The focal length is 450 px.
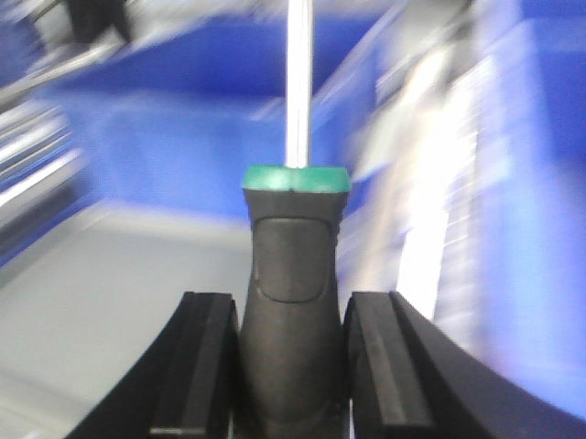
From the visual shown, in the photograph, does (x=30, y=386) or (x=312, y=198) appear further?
(x=30, y=386)

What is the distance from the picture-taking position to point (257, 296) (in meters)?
0.10

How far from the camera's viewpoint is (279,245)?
0.09 metres

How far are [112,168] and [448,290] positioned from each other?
1.367 feet

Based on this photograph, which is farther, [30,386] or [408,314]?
[30,386]

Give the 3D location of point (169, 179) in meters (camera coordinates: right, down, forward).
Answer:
(-0.148, -0.030, 0.543)

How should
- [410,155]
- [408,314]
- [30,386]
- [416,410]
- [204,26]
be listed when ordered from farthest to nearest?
[204,26] → [410,155] → [30,386] → [408,314] → [416,410]

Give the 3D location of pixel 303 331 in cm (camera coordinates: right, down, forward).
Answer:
(0.2, 2.7, 9.5)

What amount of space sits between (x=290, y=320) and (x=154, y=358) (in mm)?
27

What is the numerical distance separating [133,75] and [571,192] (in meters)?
0.58

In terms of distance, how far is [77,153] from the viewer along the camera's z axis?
0.57m

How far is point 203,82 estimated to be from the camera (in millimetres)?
815

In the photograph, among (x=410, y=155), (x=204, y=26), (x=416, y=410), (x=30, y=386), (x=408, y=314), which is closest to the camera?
(x=416, y=410)

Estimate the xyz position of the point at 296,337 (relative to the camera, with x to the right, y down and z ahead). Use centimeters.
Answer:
(0.1, 2.8, 9.4)

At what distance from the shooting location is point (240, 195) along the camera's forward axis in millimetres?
515

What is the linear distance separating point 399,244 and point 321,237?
0.37m

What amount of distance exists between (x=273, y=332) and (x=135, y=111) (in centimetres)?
44.9

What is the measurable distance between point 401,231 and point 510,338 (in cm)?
24.7

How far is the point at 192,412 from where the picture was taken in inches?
2.88

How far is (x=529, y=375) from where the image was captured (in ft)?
0.67

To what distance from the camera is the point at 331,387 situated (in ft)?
0.33

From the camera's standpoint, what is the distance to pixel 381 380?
83mm

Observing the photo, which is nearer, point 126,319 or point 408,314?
point 408,314
